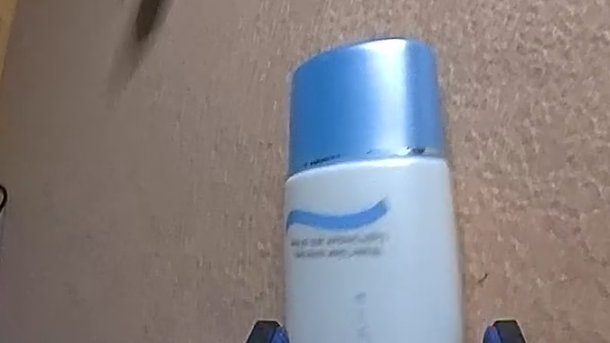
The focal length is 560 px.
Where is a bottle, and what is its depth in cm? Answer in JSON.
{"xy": [372, 256], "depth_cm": 11.9}
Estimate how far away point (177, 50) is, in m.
0.235
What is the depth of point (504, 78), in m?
0.134
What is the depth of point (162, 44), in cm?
24.5
